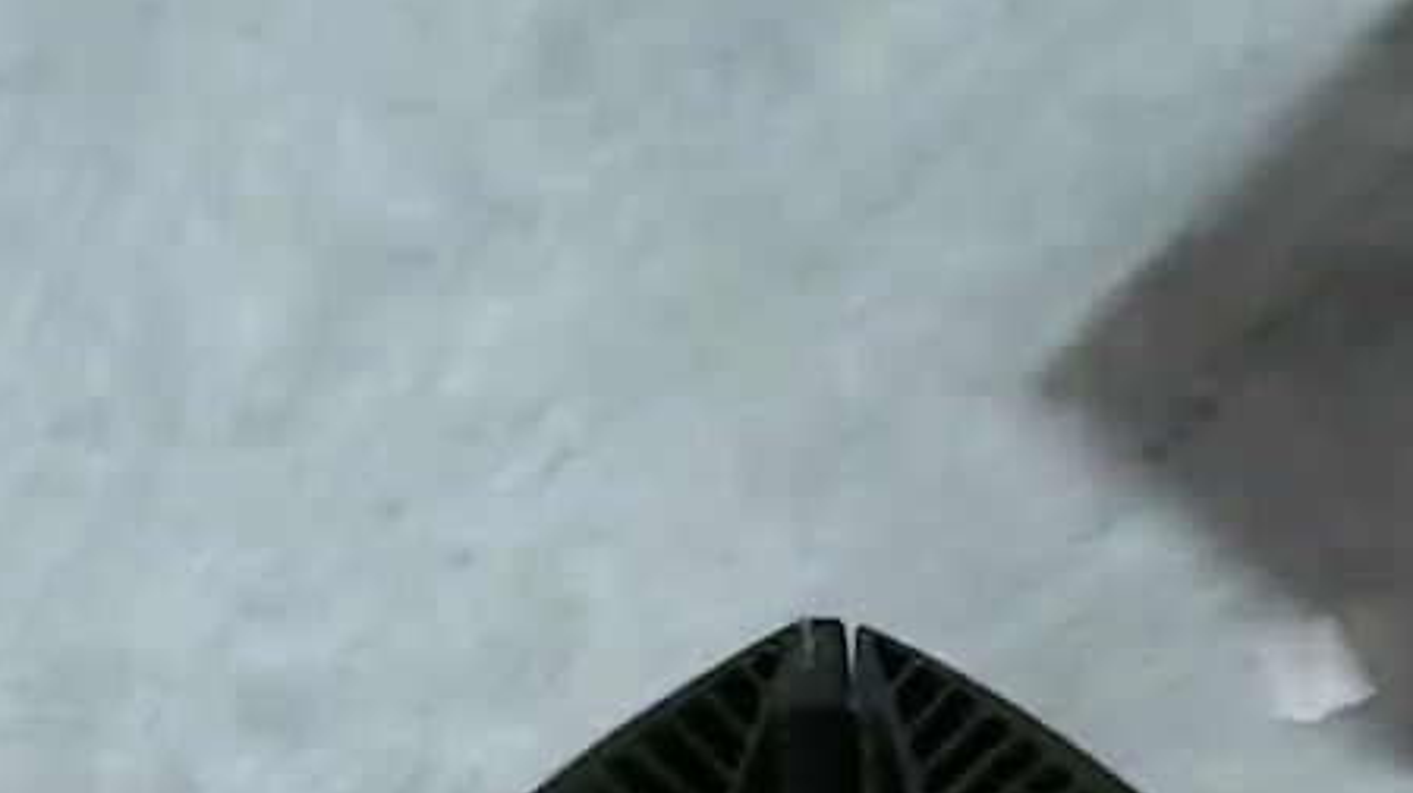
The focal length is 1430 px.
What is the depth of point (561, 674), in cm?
24.5
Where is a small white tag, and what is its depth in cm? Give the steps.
Location: (1310, 678)
Opposite edges: (1270, 691), (1352, 651)
Size in pixels = sqrt((1352 - 1270)^2 + (691 - 651)^2) = 91 px
Actual size ≈ 1.5 cm
Depth = focal length * actual size / size in pixels = 1430 * 1.5 / 91 = 23.6 cm
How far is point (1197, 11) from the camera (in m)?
0.196
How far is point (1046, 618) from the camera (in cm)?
23.4
